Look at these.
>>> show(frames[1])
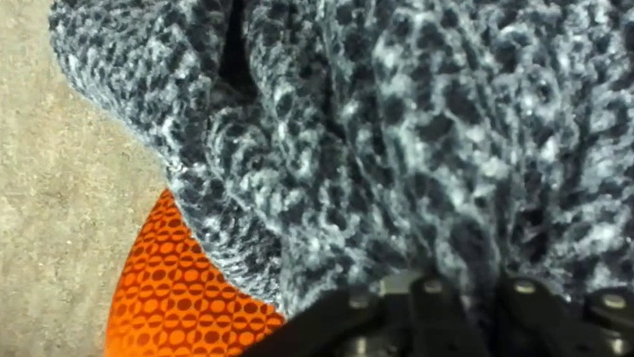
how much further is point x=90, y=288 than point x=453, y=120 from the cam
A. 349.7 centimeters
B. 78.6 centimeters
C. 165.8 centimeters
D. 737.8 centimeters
C
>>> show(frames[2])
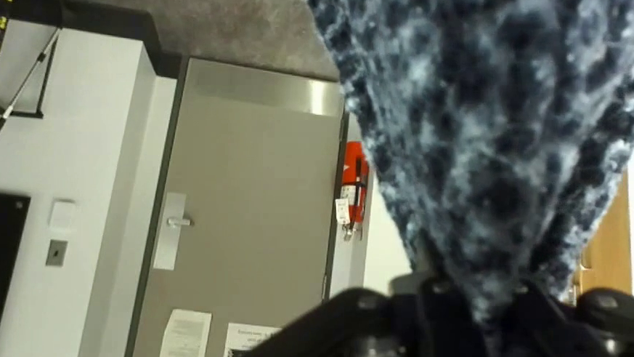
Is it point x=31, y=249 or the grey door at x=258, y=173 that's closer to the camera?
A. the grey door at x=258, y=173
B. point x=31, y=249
B
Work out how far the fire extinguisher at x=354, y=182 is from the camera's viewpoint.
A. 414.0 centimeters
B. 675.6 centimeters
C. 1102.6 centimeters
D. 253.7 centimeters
D
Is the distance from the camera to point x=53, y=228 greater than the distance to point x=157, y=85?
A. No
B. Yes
A
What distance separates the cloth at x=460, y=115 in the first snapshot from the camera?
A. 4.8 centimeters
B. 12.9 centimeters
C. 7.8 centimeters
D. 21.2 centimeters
B
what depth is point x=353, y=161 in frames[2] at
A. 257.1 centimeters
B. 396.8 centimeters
A
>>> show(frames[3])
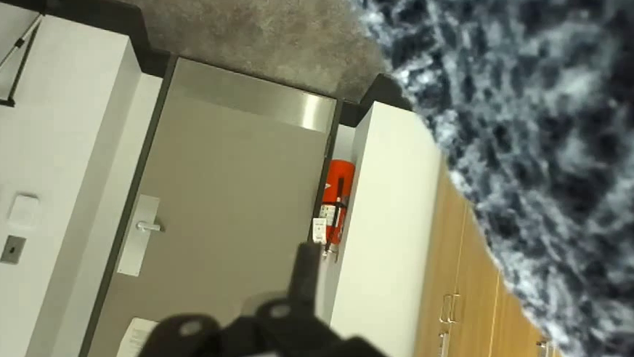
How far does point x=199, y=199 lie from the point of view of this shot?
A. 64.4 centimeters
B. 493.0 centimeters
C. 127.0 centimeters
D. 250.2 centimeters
D
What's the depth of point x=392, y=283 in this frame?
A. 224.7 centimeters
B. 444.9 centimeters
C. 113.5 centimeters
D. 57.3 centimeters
A
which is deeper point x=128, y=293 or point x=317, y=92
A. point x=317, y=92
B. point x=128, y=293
A
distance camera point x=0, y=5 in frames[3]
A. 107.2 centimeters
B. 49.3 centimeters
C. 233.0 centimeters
C
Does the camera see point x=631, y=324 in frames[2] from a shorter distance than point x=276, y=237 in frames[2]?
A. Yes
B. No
A
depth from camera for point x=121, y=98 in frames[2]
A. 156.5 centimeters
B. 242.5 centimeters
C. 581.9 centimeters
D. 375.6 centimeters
B
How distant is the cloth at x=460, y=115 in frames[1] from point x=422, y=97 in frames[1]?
1.1 centimeters
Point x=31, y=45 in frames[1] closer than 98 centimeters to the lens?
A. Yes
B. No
B
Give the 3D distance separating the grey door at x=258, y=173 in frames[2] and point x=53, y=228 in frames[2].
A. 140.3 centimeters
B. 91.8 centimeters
B
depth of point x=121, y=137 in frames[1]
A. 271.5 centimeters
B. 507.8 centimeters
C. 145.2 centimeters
C
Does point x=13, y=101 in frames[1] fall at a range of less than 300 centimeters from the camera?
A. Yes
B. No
A
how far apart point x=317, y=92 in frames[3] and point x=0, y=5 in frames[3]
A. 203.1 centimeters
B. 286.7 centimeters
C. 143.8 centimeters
C
